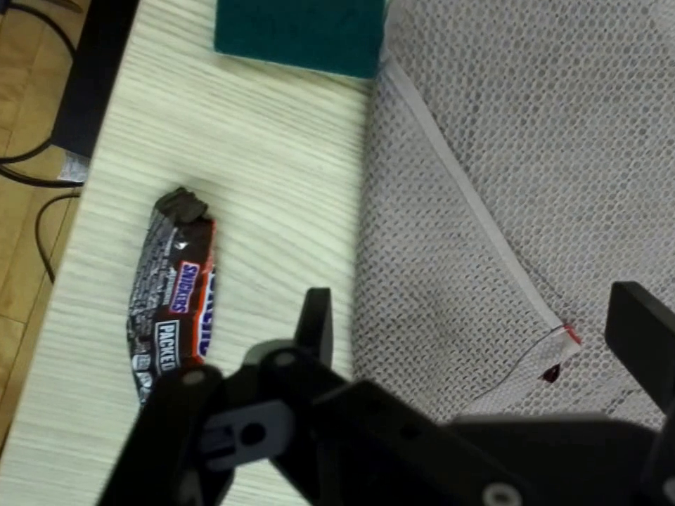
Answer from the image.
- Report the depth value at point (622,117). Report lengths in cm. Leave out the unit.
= 25.9
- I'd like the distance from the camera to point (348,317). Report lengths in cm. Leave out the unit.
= 28.0
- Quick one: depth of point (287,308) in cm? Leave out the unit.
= 27.4
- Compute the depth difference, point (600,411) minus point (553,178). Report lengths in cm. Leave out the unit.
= 4.6
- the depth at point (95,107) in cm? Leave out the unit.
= 84.5
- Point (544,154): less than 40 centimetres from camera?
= yes
